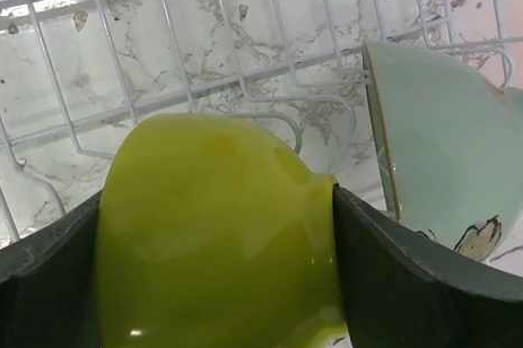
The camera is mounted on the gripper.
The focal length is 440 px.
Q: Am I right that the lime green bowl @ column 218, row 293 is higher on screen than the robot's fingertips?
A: No.
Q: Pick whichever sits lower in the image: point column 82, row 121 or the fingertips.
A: The fingertips.
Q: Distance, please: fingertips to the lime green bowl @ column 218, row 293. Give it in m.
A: 0.039 m.
